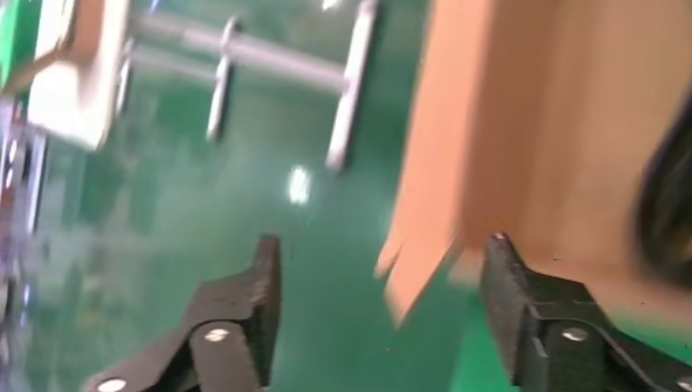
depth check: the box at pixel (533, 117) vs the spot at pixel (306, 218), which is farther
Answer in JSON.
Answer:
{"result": "spot at pixel (306, 218)"}
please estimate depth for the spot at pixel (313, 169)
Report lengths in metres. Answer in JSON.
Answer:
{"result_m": 2.04}
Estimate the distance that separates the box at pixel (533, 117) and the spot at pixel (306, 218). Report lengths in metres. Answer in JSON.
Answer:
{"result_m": 1.71}
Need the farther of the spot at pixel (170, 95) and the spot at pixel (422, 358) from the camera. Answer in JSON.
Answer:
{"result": "spot at pixel (170, 95)"}
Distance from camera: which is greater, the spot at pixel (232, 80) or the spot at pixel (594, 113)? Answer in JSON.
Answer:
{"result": "spot at pixel (232, 80)"}
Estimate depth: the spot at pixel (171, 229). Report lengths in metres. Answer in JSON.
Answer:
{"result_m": 2.88}
